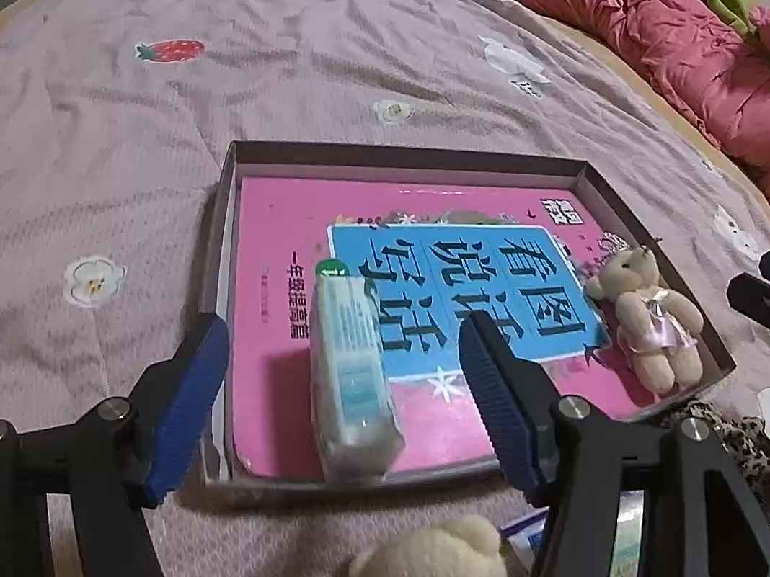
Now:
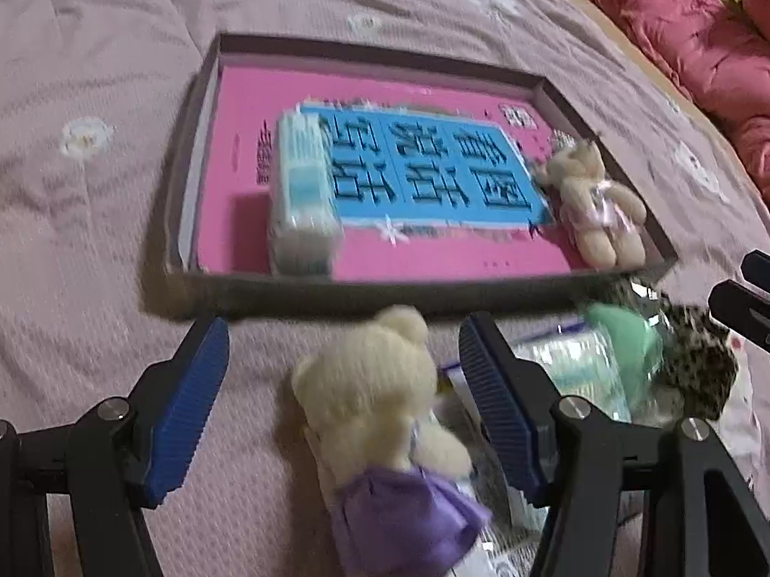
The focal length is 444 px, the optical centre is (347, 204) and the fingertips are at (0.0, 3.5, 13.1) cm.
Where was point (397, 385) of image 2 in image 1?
out of view
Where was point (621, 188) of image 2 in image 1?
[677, 296]
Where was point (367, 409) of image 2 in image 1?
out of view
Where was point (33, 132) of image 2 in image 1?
[32, 274]
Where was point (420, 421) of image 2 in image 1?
out of view
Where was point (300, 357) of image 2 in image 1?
[357, 549]
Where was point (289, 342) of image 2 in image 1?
[344, 534]
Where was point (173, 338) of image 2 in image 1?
[218, 537]
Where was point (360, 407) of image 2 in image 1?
out of view
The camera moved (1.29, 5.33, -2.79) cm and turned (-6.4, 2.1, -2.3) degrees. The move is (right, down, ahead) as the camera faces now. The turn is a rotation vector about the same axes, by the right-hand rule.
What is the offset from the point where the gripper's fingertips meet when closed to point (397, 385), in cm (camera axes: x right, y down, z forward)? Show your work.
Match in image 1: out of view, so can't triangulate
Depth by eye ≈ 13.7 cm
Right of the camera ≈ 1.7 cm
Down from the camera ≈ 6.0 cm
From the fingertips = (right, down, depth) - fingertips = (1.7, 6.0, 13.7) - (0.0, 3.5, 13.1) = (1.7, 2.5, 0.6) cm
Between the fingers? no
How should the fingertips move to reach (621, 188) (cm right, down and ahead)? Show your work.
Match in image 1: (677, 296)
Lens distortion: too large to triangulate
Depth by eye ≈ 26.5 cm
Right of the camera ≈ 19.0 cm
Down from the camera ≈ -1.1 cm
From the fingertips = (right, down, depth) - fingertips = (19.0, -1.1, 26.5) - (0.0, 3.5, 13.1) = (19.0, -4.6, 13.4) cm
Between the fingers? no
